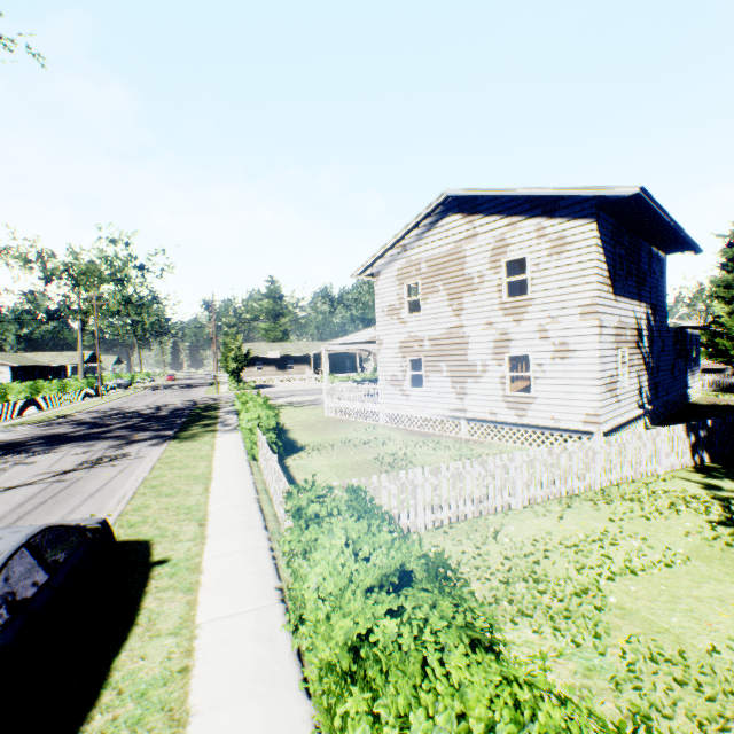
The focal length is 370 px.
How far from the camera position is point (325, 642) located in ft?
10.8

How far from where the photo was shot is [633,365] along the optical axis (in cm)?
1418

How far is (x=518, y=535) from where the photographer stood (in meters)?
7.08

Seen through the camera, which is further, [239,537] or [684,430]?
[684,430]

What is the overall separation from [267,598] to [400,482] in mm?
2986

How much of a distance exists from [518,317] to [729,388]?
23.8m

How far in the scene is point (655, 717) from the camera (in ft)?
11.4

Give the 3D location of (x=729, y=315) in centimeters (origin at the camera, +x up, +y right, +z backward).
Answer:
(521, 3706, -3747)

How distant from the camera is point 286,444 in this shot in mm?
15375

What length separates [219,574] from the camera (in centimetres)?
601

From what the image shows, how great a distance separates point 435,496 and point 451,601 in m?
4.38

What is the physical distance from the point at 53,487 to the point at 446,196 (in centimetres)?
1698

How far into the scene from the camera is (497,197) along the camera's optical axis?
13805 millimetres

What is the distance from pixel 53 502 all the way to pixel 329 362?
53.4m

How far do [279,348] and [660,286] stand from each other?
53170mm

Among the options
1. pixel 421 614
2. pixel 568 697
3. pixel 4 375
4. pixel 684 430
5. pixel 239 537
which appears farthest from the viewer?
pixel 4 375

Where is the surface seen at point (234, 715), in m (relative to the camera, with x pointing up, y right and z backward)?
(-3.41, -1.30, -3.59)

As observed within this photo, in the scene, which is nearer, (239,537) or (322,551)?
(322,551)

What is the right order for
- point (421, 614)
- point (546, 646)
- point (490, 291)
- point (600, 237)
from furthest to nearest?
point (490, 291) > point (600, 237) > point (546, 646) > point (421, 614)

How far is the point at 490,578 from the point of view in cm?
565

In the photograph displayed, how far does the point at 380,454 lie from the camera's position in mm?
13156

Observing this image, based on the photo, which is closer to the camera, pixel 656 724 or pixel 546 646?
pixel 656 724

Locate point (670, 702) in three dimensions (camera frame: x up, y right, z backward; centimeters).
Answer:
(-328, 296, -359)
